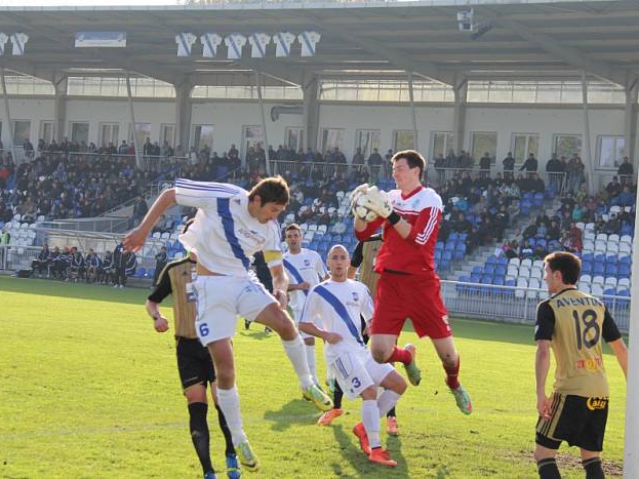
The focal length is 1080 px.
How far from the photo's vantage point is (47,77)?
4488 centimetres

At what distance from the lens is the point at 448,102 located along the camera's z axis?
3833 cm

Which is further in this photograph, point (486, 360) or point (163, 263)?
point (163, 263)

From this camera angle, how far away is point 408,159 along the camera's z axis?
906 cm

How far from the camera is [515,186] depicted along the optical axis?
33310 millimetres

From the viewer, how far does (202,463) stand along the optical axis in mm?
7439

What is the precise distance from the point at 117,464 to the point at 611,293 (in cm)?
2089

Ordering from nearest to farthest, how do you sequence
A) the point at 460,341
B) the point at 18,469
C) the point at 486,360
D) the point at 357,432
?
the point at 18,469
the point at 357,432
the point at 486,360
the point at 460,341

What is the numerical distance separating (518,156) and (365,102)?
6.23 metres

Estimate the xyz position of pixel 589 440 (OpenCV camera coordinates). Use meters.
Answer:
(1.80, 1.34, 7.16)

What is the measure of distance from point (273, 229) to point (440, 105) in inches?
1234

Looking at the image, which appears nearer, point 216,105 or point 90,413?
point 90,413

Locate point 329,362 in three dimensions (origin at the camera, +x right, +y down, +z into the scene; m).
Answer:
(0.09, 1.11, 9.73)

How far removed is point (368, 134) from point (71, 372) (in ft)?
93.9

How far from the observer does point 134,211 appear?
38606 millimetres

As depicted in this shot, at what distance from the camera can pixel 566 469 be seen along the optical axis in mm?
8713

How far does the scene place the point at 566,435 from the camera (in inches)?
280

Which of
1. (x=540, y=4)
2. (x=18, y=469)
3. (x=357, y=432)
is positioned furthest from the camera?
(x=540, y=4)

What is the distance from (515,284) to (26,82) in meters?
26.8

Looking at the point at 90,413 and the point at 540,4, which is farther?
the point at 540,4

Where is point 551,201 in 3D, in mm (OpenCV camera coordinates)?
(7253, -1187, 33579)

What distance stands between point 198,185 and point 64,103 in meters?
40.1

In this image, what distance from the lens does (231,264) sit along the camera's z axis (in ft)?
25.1
